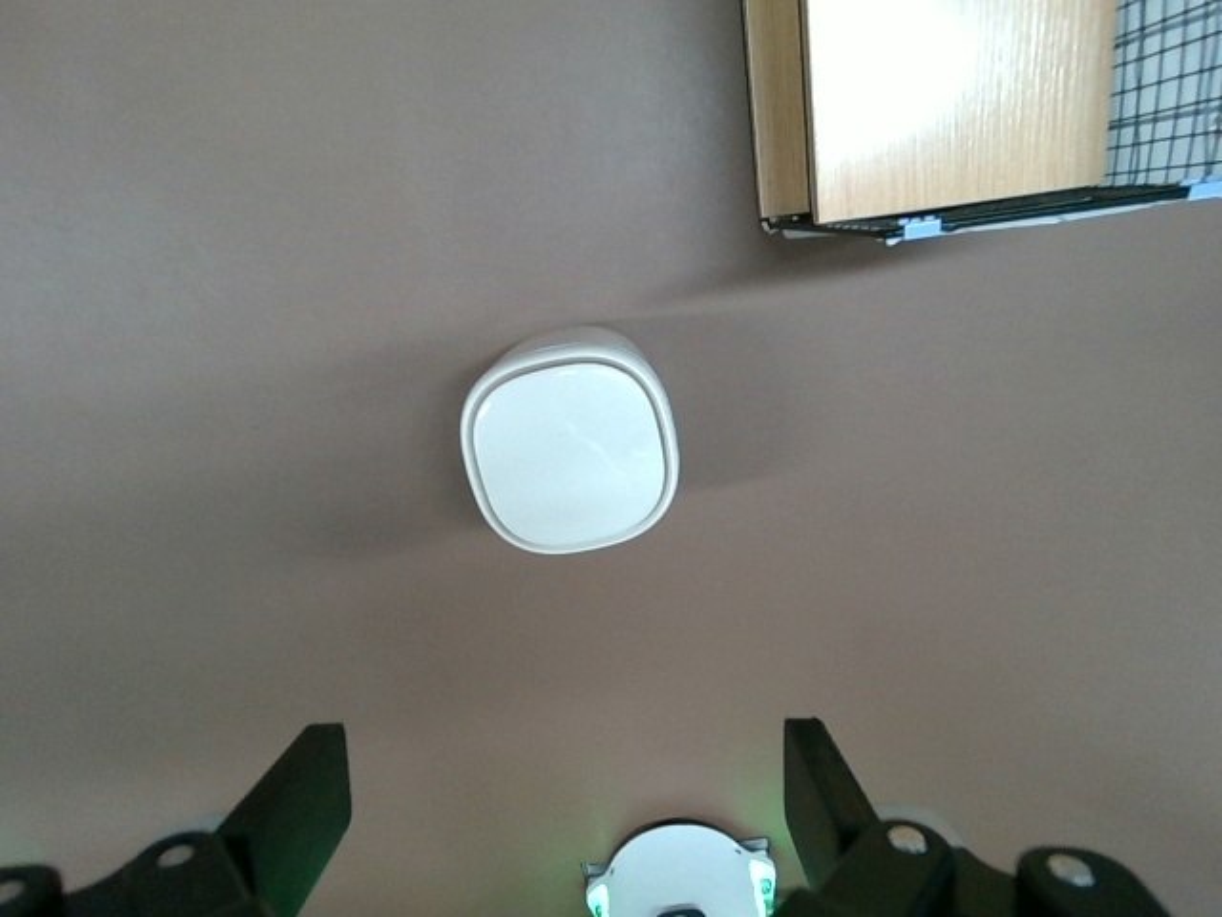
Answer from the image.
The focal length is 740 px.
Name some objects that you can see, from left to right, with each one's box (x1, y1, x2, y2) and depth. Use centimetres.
white plastic container: [460, 327, 680, 554]; 46.2 cm
wooden box: [743, 0, 1115, 227]; 38.1 cm

